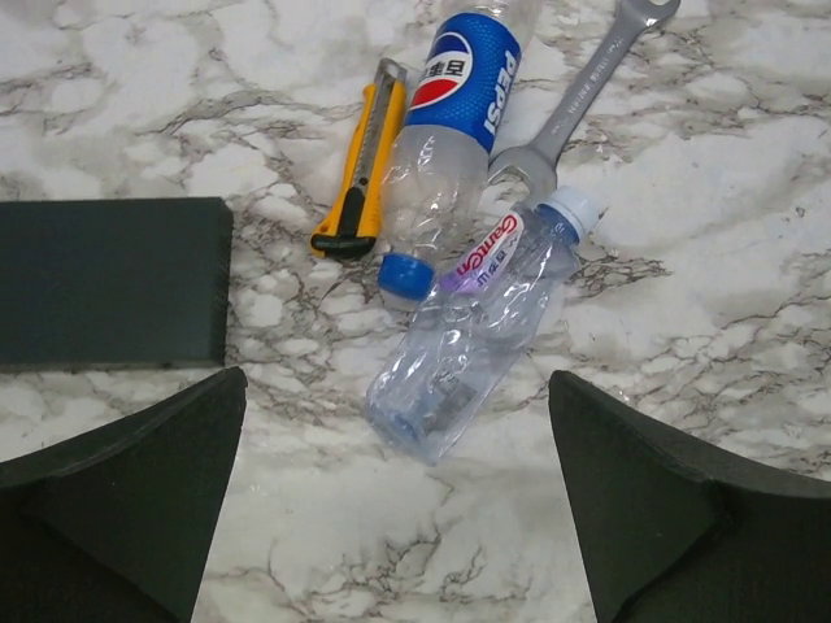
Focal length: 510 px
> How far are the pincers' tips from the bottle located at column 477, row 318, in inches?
roughly 6.6 in
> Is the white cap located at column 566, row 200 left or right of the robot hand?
right
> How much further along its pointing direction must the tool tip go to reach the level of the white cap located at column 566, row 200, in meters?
roughly 0.156 m
